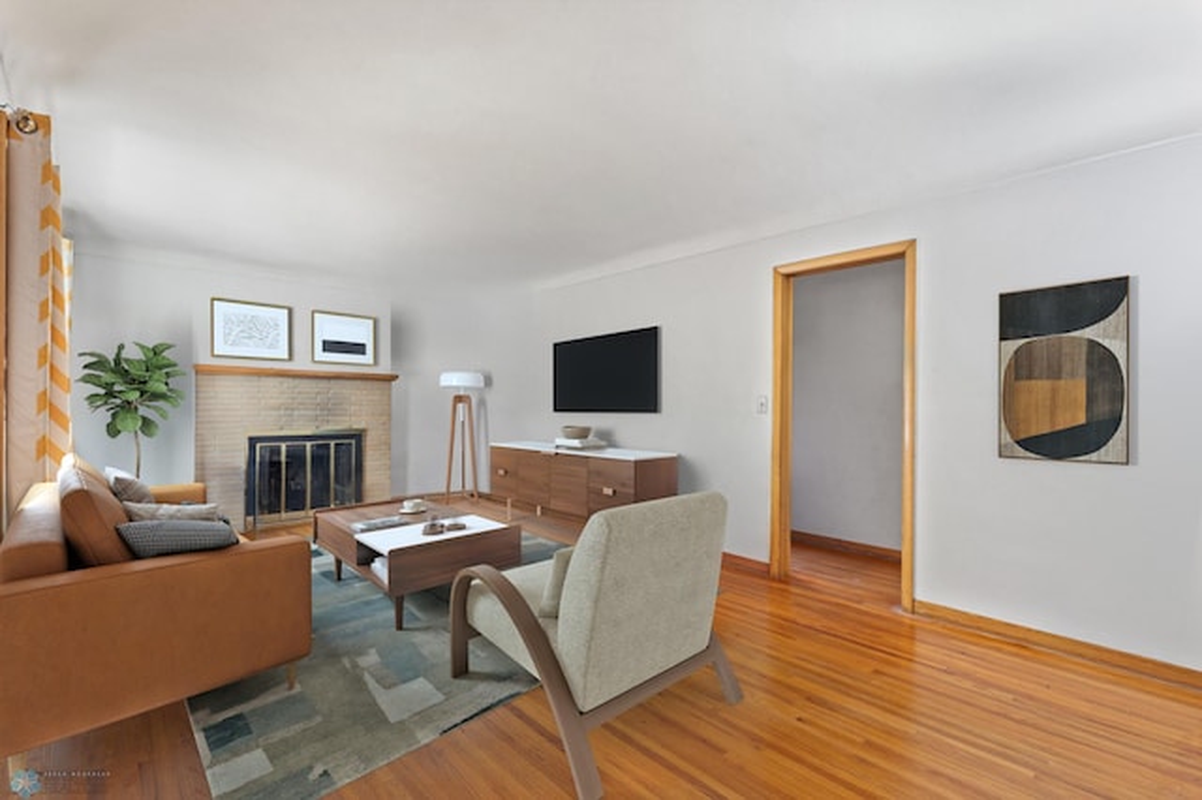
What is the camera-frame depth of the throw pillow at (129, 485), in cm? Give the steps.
Edges: (104, 477), (154, 497)
Actual size across the line of sight ≈ 25.2 cm
Size in pixels = √((154 - 104)² + (497 - 477)²) = 54 px
Focal length ≈ 520 px
Distance = focal length × actual size / size in pixels = 520 × 25.2 / 54 = 242.7 cm
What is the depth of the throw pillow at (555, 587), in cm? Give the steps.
Edges: (561, 548), (544, 618)
Actual size across the line of sight ≈ 23.7 cm
Size in pixels = √((561 - 544)² + (618 - 548)²) = 72 px
Distance = focal length × actual size / size in pixels = 520 × 23.7 / 72 = 171.2 cm
